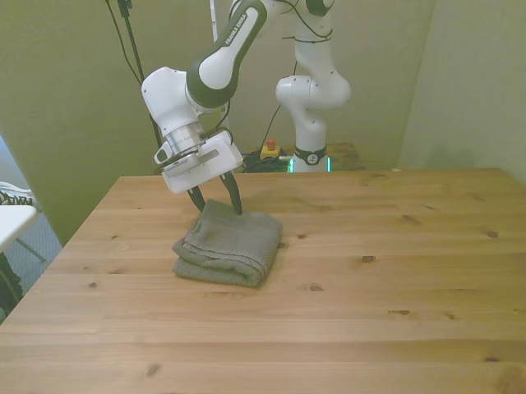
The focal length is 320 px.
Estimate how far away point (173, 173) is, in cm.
75.0
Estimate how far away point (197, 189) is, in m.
0.766
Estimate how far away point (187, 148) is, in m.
0.683
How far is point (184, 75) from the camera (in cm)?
69.9
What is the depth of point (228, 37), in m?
0.630
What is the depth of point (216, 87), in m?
0.610
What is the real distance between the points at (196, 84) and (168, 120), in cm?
11.1
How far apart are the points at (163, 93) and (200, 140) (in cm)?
11.8
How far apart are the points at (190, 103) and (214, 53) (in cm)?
12.5
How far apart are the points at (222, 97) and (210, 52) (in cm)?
8.6
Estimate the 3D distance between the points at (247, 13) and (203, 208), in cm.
42.5
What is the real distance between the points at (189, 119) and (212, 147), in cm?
7.7
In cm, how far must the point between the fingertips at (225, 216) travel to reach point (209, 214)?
4.3
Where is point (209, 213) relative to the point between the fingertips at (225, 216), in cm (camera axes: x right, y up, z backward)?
-3.9, 0.5, -1.8
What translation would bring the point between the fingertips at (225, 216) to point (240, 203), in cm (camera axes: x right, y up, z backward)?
3.6, 2.9, 2.3
